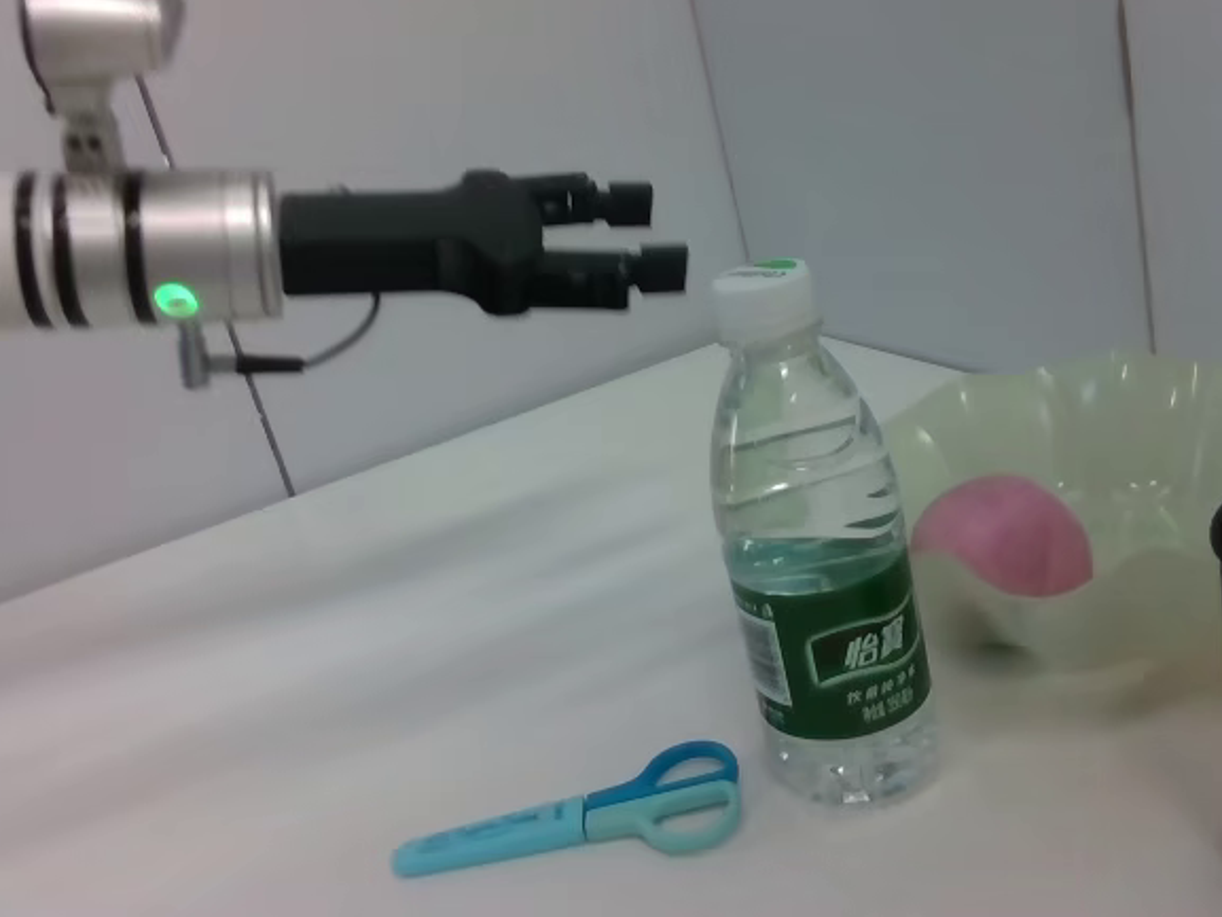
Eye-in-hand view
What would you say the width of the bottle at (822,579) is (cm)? About 5.7 cm across.
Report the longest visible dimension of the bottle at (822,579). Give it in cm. Best guess, 17.8 cm.
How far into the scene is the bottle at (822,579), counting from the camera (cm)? About 39.2 cm.
